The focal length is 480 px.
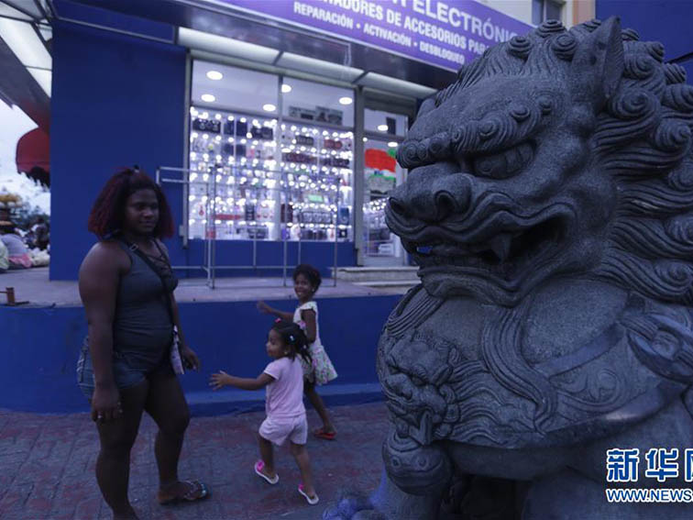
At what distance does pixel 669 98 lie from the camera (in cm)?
129

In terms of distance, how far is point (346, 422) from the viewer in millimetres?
4286

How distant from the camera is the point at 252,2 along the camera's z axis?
214 inches

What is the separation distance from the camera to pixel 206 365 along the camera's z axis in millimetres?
4236

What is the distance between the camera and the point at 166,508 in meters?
2.81

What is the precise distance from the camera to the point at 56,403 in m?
4.12

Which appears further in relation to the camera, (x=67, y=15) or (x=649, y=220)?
(x=67, y=15)

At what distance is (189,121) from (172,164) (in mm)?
744

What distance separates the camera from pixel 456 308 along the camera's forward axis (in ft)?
4.44

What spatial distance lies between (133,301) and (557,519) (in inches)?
81.1

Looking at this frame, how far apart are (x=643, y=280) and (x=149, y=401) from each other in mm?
2440

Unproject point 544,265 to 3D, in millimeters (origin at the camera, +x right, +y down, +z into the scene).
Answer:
(529, 15, 1265)

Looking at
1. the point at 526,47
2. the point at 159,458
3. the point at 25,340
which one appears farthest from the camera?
the point at 25,340

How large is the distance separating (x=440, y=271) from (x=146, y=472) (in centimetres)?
286

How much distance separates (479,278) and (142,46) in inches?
284

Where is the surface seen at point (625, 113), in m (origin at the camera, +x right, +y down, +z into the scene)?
(0.73, -0.38, 1.23)

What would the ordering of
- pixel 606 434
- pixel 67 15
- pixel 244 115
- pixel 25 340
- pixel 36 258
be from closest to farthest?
1. pixel 606 434
2. pixel 25 340
3. pixel 67 15
4. pixel 244 115
5. pixel 36 258

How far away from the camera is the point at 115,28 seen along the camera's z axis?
6626mm

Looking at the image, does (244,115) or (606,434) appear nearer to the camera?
(606,434)

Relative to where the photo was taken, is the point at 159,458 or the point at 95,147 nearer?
the point at 159,458

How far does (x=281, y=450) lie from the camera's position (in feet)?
12.1

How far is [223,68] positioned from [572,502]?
308 inches

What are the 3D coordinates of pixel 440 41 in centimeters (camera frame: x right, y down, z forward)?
(134, -312, 678)
